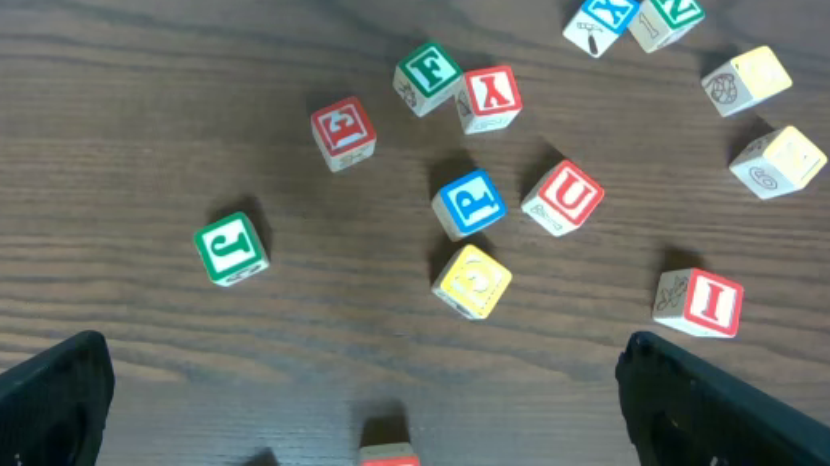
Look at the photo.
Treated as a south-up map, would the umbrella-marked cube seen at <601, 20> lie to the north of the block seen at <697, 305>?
no
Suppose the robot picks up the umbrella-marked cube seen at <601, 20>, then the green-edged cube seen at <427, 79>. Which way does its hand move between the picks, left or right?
left
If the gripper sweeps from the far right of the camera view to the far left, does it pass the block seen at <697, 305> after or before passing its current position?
before
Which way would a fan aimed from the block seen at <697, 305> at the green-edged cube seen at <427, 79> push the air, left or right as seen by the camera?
left
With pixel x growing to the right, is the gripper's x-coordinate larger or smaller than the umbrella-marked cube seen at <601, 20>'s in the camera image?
smaller
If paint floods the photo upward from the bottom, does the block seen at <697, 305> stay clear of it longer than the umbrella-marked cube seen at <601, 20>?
no
